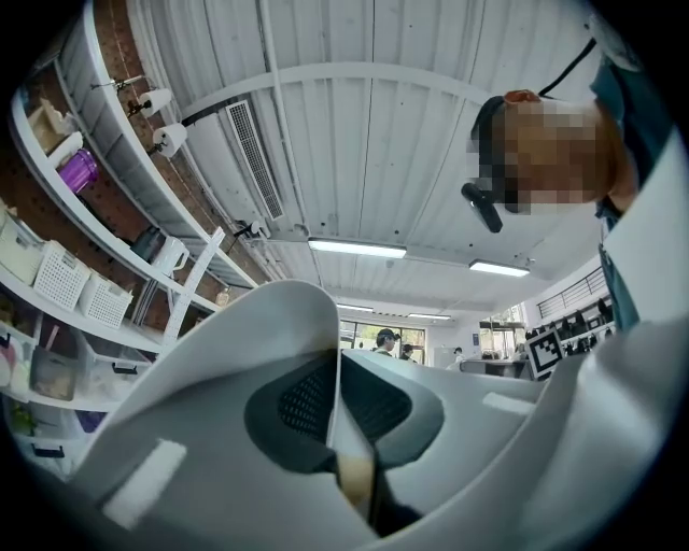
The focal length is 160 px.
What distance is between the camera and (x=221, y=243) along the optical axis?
1.868 metres

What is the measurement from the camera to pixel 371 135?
3.756ft

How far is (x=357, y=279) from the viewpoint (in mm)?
3517

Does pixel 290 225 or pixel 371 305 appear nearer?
pixel 290 225

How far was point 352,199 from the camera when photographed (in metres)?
1.787

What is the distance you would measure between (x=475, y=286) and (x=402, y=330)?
2966 millimetres

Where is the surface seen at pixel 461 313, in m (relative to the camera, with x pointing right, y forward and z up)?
(3.493, 3.954, -1.173)

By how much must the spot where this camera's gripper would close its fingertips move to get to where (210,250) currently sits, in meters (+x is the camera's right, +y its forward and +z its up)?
(-1.016, 0.962, 0.231)

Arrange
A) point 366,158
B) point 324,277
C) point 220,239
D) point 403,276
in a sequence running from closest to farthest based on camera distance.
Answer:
point 220,239 < point 366,158 < point 403,276 < point 324,277

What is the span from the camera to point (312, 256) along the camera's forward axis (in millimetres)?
3007

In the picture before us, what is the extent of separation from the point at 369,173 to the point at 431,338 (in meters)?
5.455

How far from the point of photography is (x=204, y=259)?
101.9 cm

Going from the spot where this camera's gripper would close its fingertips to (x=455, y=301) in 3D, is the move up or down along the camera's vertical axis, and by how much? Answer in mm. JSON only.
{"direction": "down", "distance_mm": 710}

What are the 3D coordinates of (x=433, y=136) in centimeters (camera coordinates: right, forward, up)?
(80.3, 102.9, 117.4)

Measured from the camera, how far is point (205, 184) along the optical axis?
4.217 ft

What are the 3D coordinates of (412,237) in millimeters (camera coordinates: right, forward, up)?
(1026, 2132, 500)

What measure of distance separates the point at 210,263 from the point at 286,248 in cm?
150.9

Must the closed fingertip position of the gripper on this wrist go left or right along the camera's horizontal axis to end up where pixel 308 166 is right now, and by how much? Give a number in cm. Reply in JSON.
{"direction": "left", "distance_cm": 32.7}

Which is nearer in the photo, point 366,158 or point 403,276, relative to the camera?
point 366,158

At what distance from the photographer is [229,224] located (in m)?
1.835

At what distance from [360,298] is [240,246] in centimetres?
282.2

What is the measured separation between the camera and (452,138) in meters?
0.991

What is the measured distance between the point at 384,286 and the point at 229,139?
361.0 cm

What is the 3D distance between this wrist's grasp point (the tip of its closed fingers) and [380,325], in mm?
5780

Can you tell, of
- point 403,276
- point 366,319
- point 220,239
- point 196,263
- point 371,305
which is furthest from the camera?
point 366,319

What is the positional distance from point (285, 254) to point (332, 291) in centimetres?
152.9
